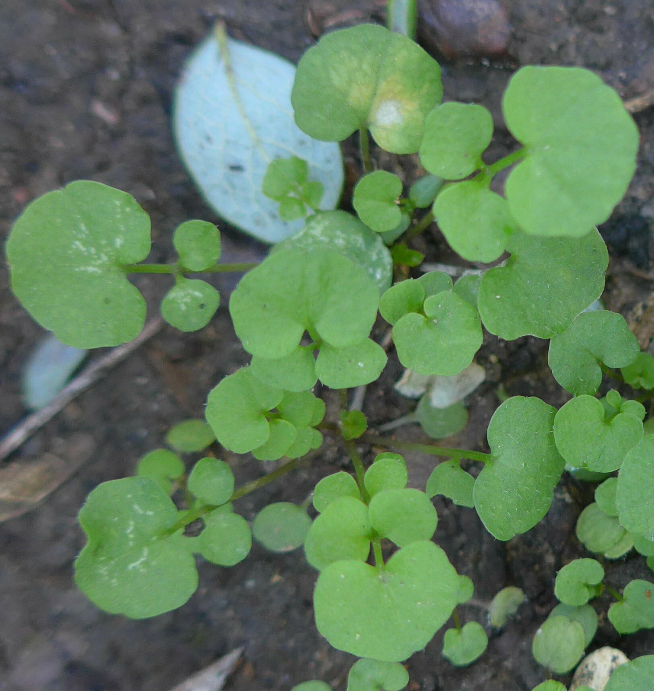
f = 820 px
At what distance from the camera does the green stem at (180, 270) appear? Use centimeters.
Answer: The z-distance from the camera to the green stem at (180, 270) is 6.9 cm.
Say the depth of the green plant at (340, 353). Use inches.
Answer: The depth of the green plant at (340, 353) is 2.5 in.
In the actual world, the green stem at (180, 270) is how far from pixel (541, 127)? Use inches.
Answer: Taking depth into account, the green stem at (180, 270) and pixel (541, 127) are 1.2 in apart.
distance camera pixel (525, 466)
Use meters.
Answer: The camera is separated from pixel (525, 466) by 0.067 m.
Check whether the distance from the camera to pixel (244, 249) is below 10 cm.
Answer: yes
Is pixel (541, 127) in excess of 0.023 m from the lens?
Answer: yes
